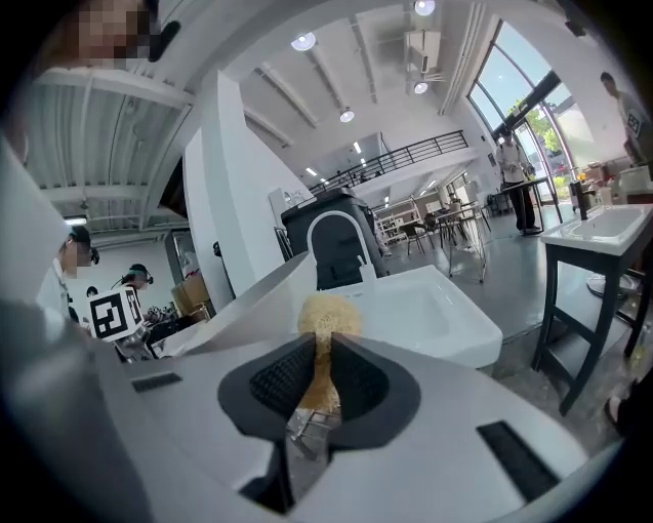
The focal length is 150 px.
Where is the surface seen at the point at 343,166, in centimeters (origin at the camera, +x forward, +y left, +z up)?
(632.0, -79.6, 430.7)

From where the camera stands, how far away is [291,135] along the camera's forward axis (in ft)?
15.551

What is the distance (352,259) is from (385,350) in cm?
85.9

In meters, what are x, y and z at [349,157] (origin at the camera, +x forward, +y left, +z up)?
(5.835, -0.973, 4.466)

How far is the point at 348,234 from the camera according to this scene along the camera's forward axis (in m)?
0.915

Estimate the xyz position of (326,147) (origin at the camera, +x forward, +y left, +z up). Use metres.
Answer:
(5.323, -0.004, 4.572)

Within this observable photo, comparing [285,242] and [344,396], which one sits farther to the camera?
[285,242]

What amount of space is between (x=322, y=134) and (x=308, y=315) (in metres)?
6.734

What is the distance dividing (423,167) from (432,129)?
1.879 meters

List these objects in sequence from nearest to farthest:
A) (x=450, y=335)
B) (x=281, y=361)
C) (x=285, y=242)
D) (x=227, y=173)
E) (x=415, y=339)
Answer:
(x=281, y=361) → (x=450, y=335) → (x=415, y=339) → (x=227, y=173) → (x=285, y=242)

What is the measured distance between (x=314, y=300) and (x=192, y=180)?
2.110m

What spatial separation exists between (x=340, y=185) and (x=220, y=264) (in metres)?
6.375

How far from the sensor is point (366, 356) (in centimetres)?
7.2

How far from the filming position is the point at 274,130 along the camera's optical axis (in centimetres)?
429.1

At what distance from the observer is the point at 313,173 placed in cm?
642.1

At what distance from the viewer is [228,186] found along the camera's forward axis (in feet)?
2.104

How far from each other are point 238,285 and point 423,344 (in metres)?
0.803

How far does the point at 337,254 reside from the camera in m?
0.946

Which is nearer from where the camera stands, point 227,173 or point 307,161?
point 227,173

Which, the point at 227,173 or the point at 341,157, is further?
the point at 341,157

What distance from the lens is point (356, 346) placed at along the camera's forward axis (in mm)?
84

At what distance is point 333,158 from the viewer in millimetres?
5841

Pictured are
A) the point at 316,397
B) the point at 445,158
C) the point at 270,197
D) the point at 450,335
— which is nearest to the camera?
the point at 316,397
